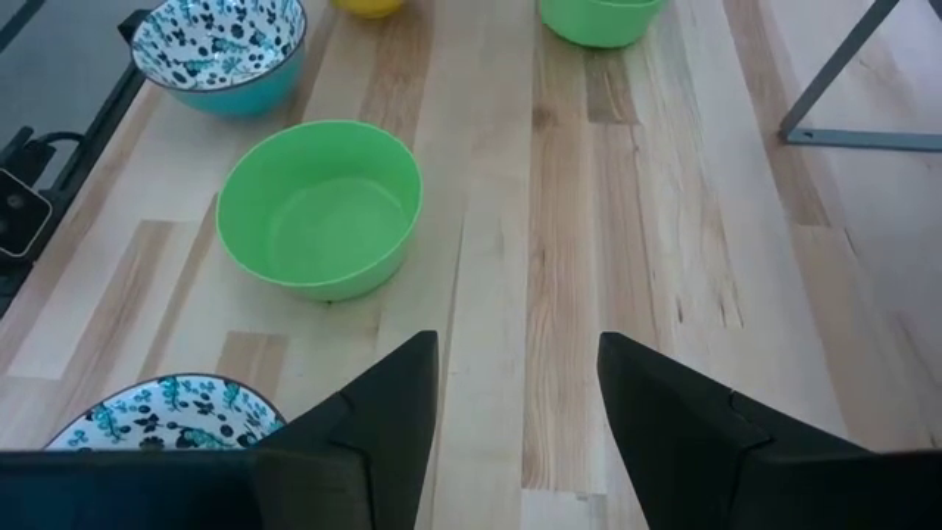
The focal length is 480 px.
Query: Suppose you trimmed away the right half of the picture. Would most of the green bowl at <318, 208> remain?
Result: yes
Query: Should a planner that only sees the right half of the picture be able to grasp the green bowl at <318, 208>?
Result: no
